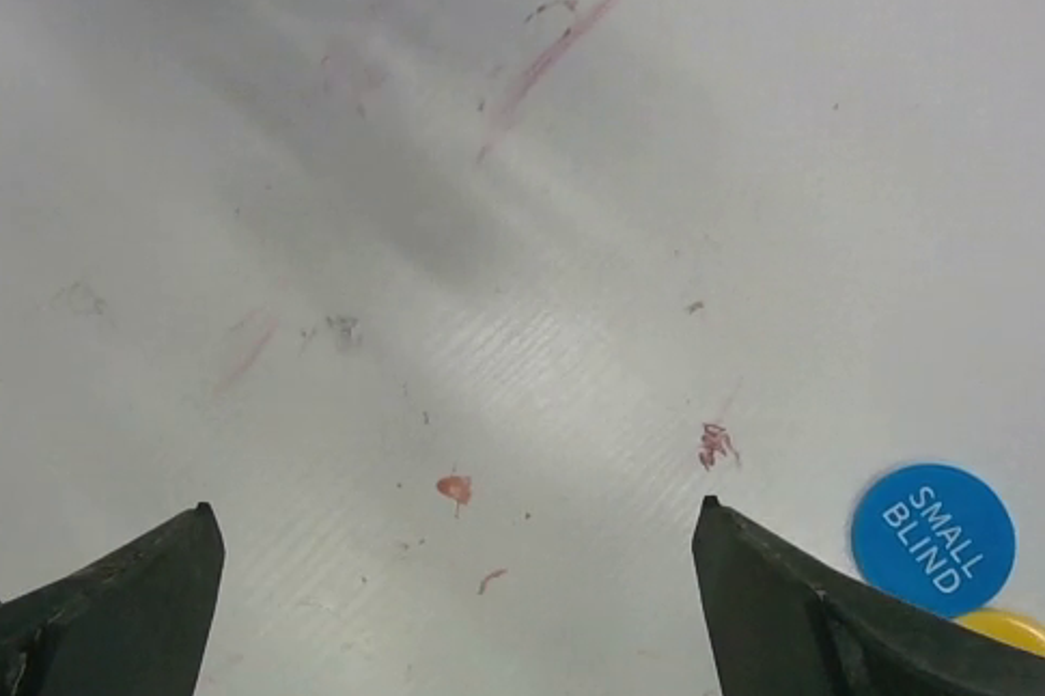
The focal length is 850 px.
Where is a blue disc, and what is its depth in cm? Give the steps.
Position in the image: (931, 533)
Edges: (863, 500), (1009, 573)
Apparent span = sqrt((1009 - 863)**2 + (573 - 500)**2) = 163 px
True span ~ 5.1 cm
Depth = focal length * true span / apparent span = 850 * 5.1 / 163 = 26.6 cm
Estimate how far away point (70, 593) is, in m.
0.104
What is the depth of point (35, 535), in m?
0.327
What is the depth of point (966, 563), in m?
0.273
